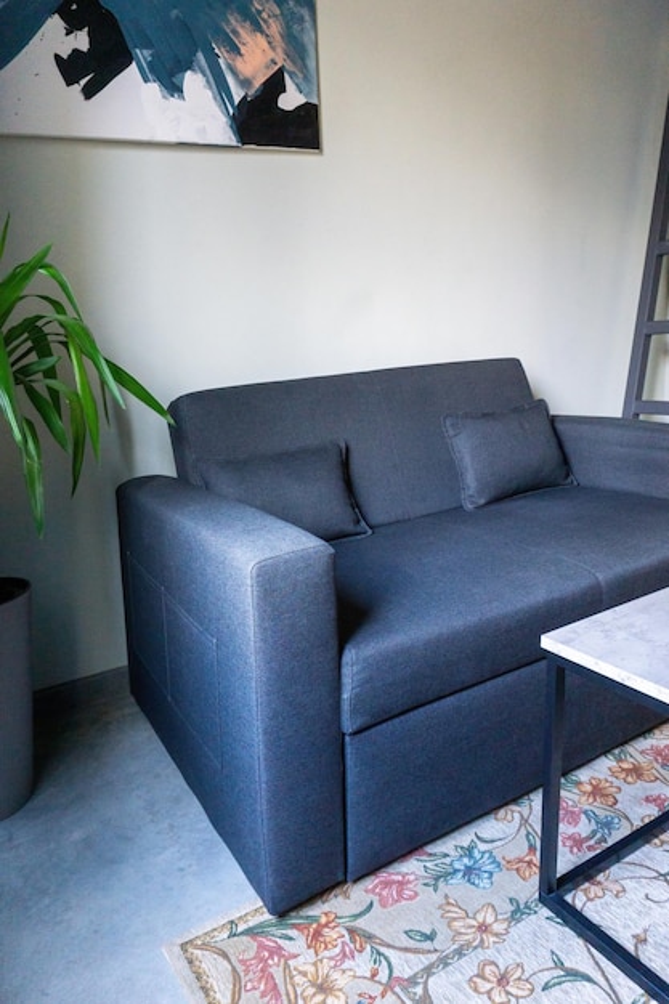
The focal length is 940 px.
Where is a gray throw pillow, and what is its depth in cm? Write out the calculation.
Location: (294, 488)
Endpoints: (201, 464), (356, 506)
Apparent size = sqrt((356 - 201)**2 + (506 - 464)**2) = 161 px
Physical size ~ 43.9 cm
Distance from the camera = focal length * physical size / apparent size = 940 * 43.9 / 161 = 256.3 cm
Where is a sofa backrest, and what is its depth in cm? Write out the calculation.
Location: (356, 421)
Endpoints: (170, 433), (530, 398)
Apparent size = sqrt((530 - 170)**2 + (433 - 398)**2) = 362 px
Physical size ~ 110.2 cm
Distance from the camera = focal length * physical size / apparent size = 940 * 110.2 / 362 = 286.2 cm
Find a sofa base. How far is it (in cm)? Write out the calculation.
Location: (467, 761)
Endpoints: (348, 812), (618, 696)
Apparent size = sqrt((618 - 348)**2 + (812 - 696)**2) = 294 px
Physical size ~ 65.7 cm
Distance from the camera = focal length * physical size / apparent size = 940 * 65.7 / 294 = 210.1 cm
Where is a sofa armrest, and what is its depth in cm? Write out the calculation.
Location: (239, 676)
Endpoints: (178, 480), (307, 894)
Apparent size = sqrt((307 - 178)**2 + (894 - 480)**2) = 434 px
Physical size ~ 89.4 cm
Distance from the camera = focal length * physical size / apparent size = 940 * 89.4 / 434 = 193.6 cm
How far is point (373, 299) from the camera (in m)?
3.132
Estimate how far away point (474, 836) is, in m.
2.178
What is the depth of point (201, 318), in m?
2.803
